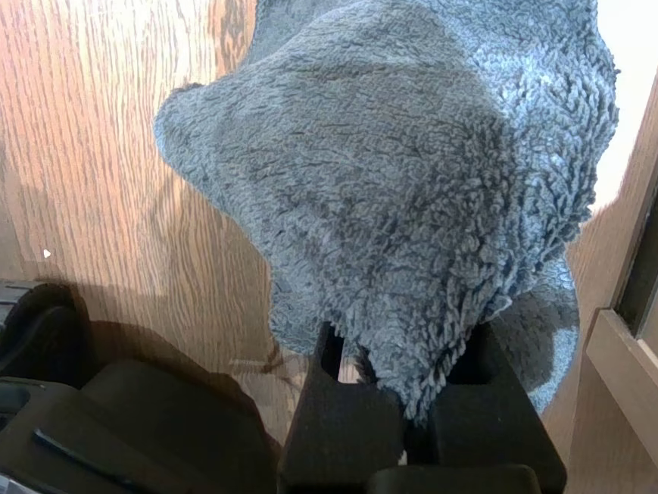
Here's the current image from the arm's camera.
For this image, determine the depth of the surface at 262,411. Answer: 597 millimeters
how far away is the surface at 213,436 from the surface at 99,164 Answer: 290 millimeters
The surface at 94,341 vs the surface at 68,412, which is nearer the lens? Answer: The surface at 68,412
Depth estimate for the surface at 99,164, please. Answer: 470 millimeters
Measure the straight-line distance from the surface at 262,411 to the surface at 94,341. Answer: 209 millimeters
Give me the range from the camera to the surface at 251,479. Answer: 502 millimeters
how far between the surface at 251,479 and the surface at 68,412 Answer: 219 millimeters
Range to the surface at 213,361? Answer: 565 millimeters
